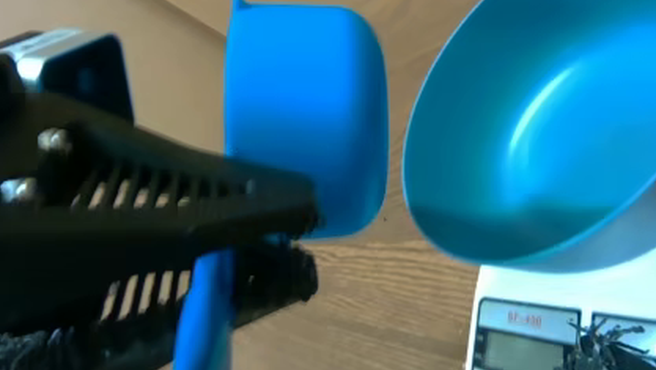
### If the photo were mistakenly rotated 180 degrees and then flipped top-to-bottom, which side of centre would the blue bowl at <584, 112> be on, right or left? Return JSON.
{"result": "left"}

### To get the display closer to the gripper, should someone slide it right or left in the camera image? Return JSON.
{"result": "left"}

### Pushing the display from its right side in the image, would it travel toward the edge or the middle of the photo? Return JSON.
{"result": "the middle"}

